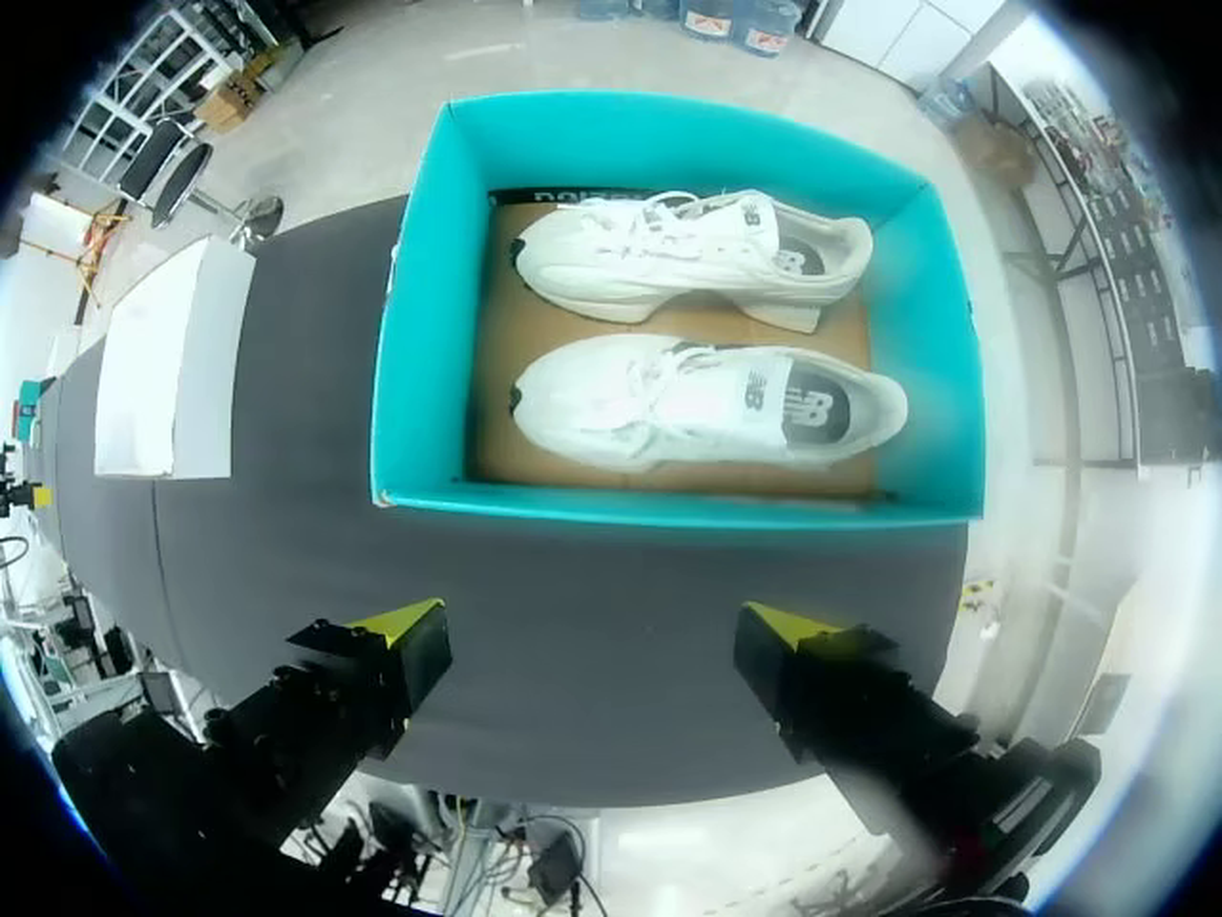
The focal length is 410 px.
In camera coordinates, the sneaker at (617, 402) has a depth of 25.9 centimeters.
The real-world width of the sneaker at (617, 402) is close to 7.7 centimeters.
The real-world distance between the sneaker at (617, 402) and the teal shoebox at (531, 138) is approximately 22.6 centimeters.
